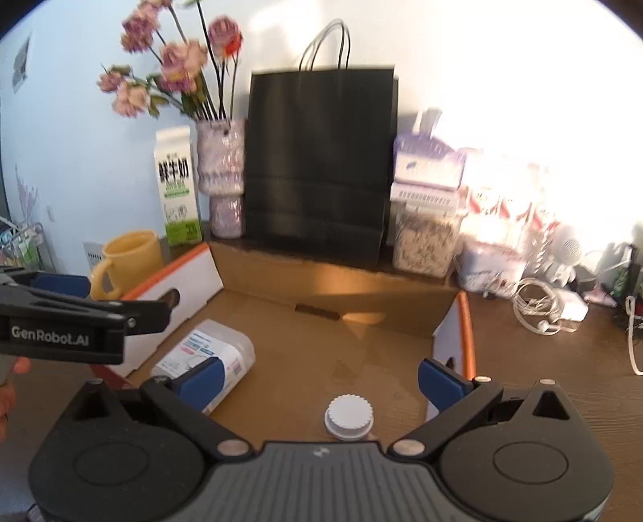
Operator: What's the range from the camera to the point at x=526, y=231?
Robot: 44.5 centimetres.
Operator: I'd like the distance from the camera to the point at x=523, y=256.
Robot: 42.9 centimetres.
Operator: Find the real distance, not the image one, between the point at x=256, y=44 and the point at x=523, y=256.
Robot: 66.7 centimetres.
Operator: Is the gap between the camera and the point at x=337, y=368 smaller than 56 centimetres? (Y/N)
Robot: Y.
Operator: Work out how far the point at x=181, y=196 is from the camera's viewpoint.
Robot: 50.9 centimetres.
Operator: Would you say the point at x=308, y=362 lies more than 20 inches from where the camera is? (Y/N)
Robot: N.
